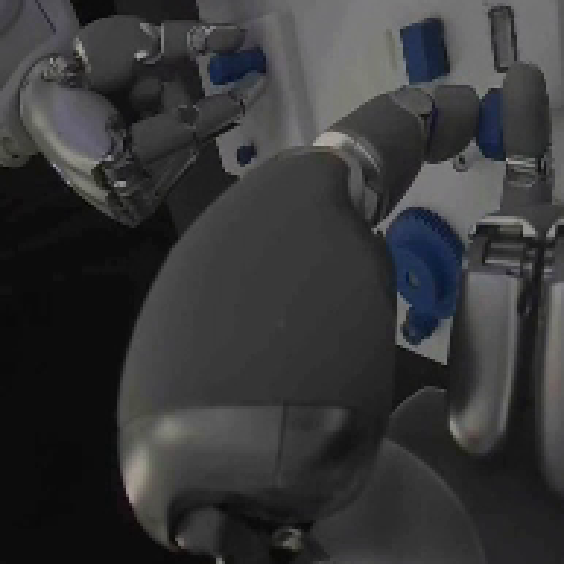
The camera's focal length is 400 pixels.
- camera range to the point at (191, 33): 0.236 meters
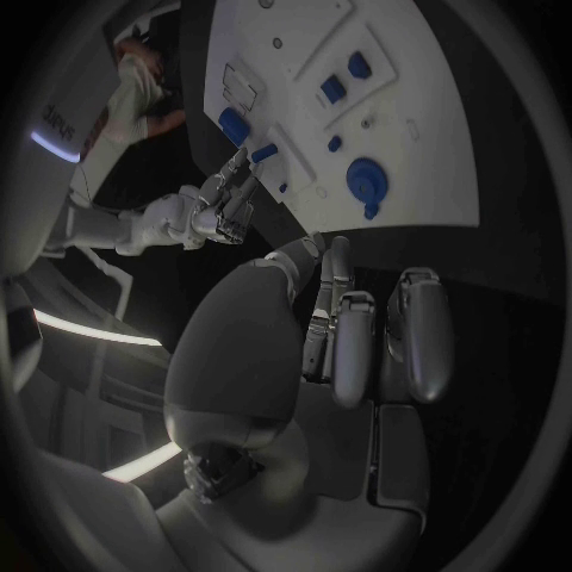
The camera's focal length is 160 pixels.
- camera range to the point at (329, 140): 0.187 meters
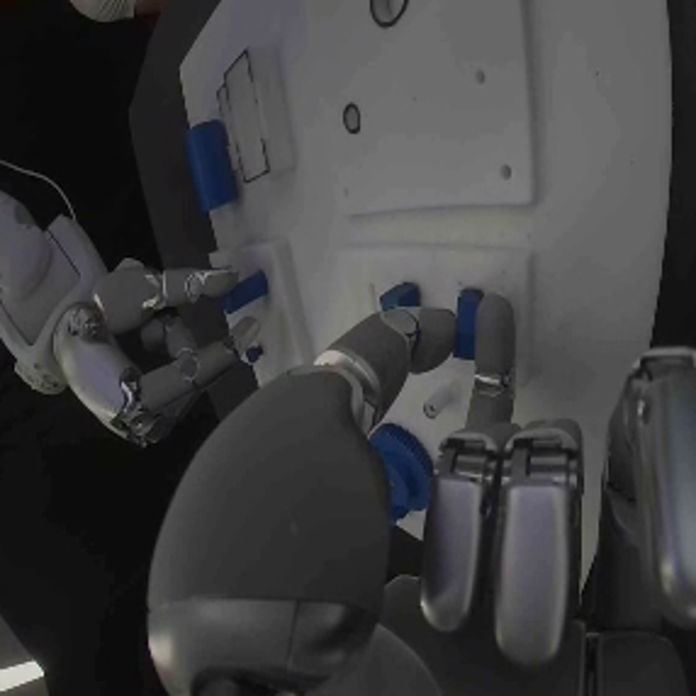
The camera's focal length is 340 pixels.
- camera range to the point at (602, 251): 0.095 meters
